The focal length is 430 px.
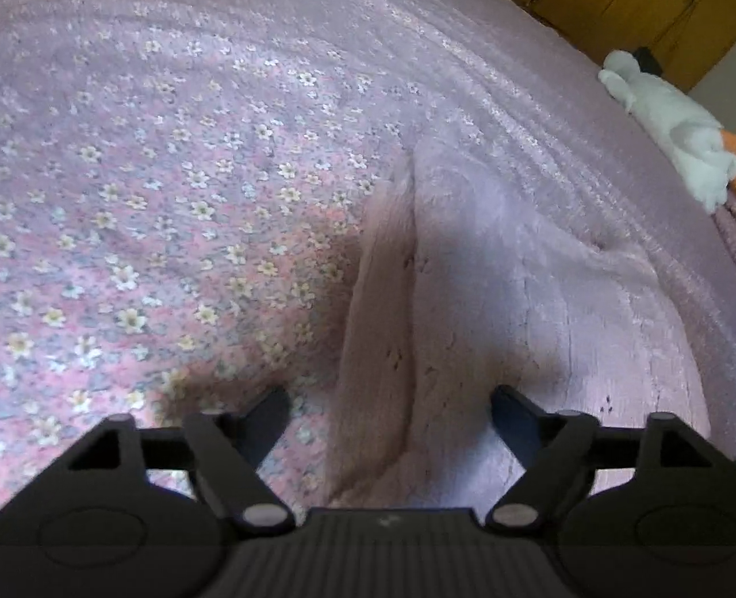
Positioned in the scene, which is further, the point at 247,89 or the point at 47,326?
the point at 247,89

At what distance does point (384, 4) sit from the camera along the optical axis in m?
0.440

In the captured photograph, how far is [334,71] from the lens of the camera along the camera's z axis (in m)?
0.291

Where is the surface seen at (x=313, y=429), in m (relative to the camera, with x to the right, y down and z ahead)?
(-0.021, 0.049, 0.155)

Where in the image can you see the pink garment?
[499, 325]

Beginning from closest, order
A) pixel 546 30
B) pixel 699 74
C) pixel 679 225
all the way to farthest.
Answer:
pixel 679 225 → pixel 546 30 → pixel 699 74

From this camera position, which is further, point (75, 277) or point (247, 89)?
point (247, 89)

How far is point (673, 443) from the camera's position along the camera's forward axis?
0.073 meters

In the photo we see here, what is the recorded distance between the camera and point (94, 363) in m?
0.130

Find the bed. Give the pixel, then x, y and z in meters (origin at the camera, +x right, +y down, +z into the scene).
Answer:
[153,135], at (-0.113, -0.084, 0.193)

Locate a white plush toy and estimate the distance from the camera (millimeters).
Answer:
(666, 118), 818 millimeters

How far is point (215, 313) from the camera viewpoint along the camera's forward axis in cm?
16.2

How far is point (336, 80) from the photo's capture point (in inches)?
11.27

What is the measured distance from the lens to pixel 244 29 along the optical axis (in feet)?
0.903

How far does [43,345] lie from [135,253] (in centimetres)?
5.6

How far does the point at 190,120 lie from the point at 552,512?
237 mm

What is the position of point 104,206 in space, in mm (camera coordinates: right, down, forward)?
(-118, -40, 163)

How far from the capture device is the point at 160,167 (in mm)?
187

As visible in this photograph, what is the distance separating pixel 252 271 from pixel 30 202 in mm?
112

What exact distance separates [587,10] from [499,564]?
9.155 ft
